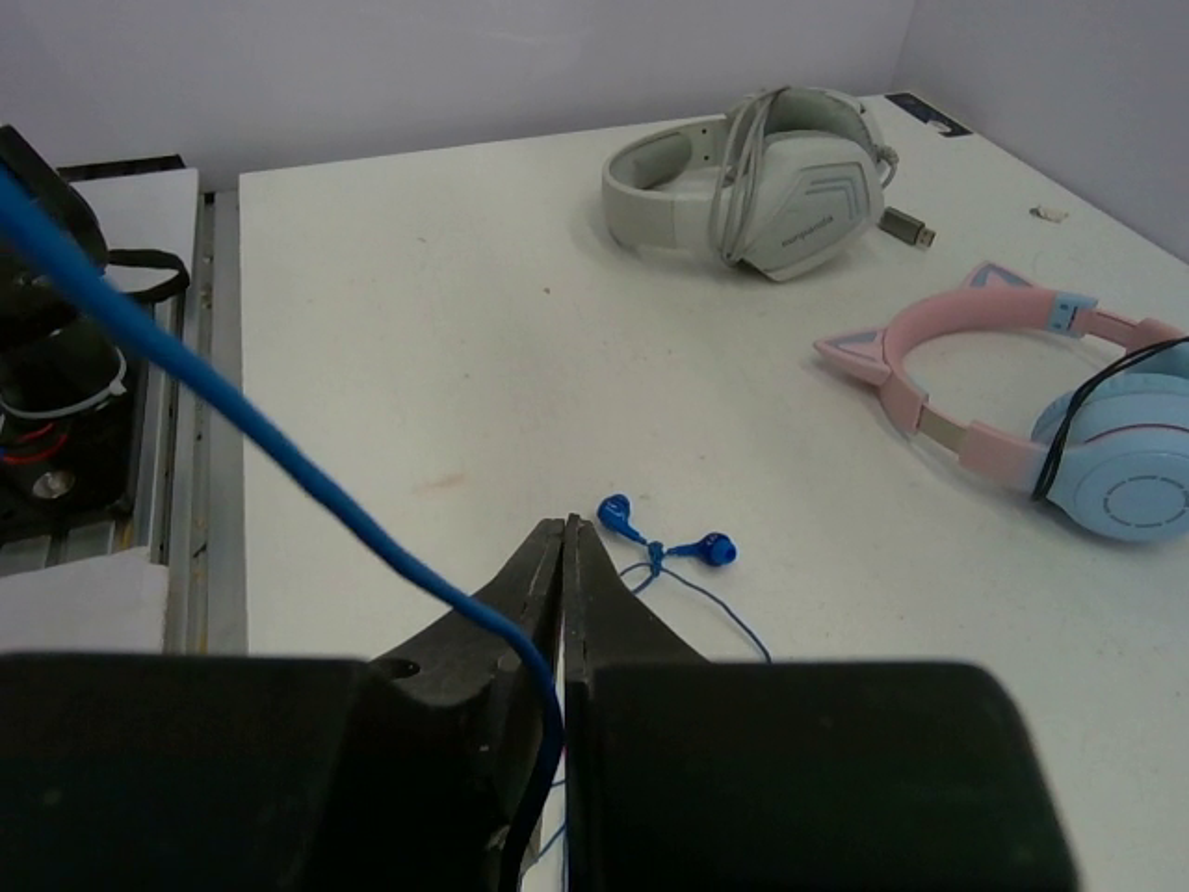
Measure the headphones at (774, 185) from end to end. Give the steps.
True size ≈ 19.6 cm
Endpoints: (623, 245), (882, 143)
Size in the image = √((882 - 623)² + (245 - 143)²) = 278 px
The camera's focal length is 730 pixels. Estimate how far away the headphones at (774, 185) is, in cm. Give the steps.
Distance = focal length · true size / size in the image = 730 · 19.6 / 278 = 51.5 cm
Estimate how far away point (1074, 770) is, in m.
0.297
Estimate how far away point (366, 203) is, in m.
0.602
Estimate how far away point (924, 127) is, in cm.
73.2
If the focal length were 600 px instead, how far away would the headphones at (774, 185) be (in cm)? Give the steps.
Distance = focal length · true size / size in the image = 600 · 19.6 / 278 = 42.3 cm
